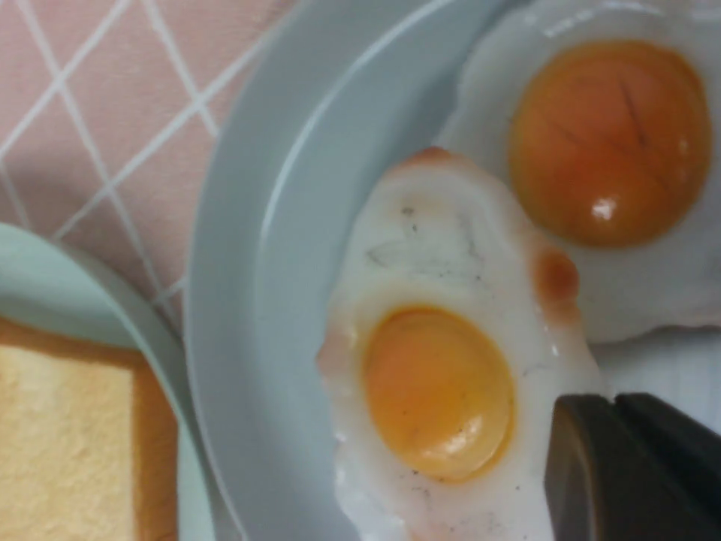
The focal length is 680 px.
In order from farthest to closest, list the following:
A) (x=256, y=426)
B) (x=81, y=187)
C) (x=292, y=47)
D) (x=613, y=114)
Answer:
(x=81, y=187) > (x=256, y=426) > (x=292, y=47) > (x=613, y=114)

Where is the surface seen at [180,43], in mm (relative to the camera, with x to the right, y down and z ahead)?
(-51, -64, 194)

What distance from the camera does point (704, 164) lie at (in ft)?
0.399

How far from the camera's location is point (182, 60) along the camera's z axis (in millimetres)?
194

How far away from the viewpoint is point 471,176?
0.433ft

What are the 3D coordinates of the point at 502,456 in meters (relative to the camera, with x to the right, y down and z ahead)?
(0.028, 0.037, 0.137)

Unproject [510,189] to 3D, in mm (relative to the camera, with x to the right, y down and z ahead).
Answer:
(30, -16, 139)

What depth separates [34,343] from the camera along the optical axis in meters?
0.225

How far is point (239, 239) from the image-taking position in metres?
0.179

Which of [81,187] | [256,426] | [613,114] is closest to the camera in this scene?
[613,114]

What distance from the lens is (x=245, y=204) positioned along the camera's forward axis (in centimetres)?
17.5

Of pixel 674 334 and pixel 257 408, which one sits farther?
pixel 257 408

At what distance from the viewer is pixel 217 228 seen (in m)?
0.175

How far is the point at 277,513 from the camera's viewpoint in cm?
18.4

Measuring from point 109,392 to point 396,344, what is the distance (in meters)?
0.103

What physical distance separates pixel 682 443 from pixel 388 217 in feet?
0.235

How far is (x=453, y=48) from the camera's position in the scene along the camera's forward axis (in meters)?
0.148

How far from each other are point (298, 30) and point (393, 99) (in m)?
0.026

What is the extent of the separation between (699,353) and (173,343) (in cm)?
14.1

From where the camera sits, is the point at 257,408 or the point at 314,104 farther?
the point at 257,408

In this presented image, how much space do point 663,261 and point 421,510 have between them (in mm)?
73

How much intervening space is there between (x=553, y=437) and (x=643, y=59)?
68 millimetres

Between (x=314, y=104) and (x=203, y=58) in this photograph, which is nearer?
(x=314, y=104)
